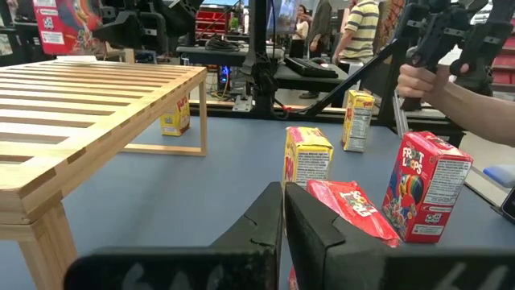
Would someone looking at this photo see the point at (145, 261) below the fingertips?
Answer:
Yes.
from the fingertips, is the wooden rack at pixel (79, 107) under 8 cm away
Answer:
no
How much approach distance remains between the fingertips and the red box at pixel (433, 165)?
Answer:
The gripper's remaining advance to be level with the red box at pixel (433, 165) is 16.6 cm.
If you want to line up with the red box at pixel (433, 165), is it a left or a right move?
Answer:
Horizontally, the red box at pixel (433, 165) is offset from the gripper to the right.
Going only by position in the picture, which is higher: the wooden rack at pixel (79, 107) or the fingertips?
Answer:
In the picture, the wooden rack at pixel (79, 107) appears higher than the fingertips.
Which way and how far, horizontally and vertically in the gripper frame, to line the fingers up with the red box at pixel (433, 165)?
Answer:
The in-plane displacement from the gripper axis to the red box at pixel (433, 165) amounts to 18.1 cm right and 6.1 cm down.
